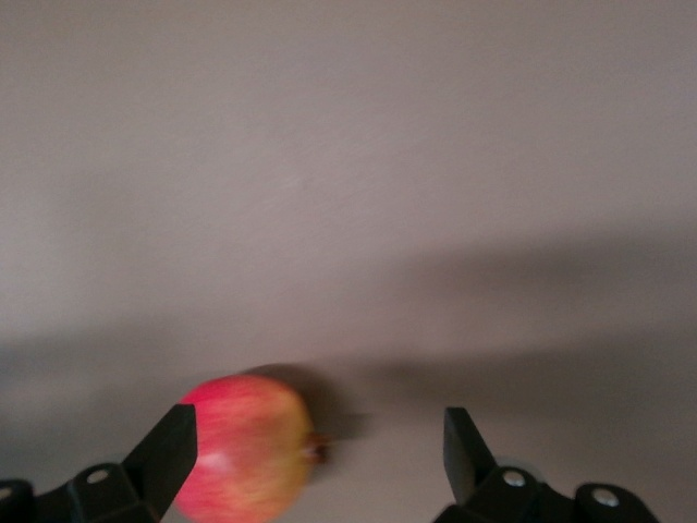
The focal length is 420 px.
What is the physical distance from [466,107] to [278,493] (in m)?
0.216

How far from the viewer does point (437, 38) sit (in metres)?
0.221

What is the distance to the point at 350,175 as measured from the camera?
0.238 meters

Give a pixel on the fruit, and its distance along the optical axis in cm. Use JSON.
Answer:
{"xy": [243, 448], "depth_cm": 19.3}

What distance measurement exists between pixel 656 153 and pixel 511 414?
0.508 ft

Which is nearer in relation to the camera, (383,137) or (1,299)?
(383,137)

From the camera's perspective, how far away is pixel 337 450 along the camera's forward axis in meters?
0.259

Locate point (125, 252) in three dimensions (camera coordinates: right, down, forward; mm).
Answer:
(-147, -7, 273)

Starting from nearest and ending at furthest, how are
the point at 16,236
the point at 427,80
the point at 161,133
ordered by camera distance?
1. the point at 427,80
2. the point at 161,133
3. the point at 16,236

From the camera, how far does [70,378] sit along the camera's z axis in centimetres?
29.4

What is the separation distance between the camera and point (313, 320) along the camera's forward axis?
0.828 feet

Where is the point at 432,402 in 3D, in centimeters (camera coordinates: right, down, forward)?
(4.7, 8.1, 24.3)

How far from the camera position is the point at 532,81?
21.5 cm

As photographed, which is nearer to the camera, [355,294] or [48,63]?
[355,294]

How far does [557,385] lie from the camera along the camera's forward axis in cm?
22.8

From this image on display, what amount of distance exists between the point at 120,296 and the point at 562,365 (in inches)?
10.80

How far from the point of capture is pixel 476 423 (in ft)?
0.784

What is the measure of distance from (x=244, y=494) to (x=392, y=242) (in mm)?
145
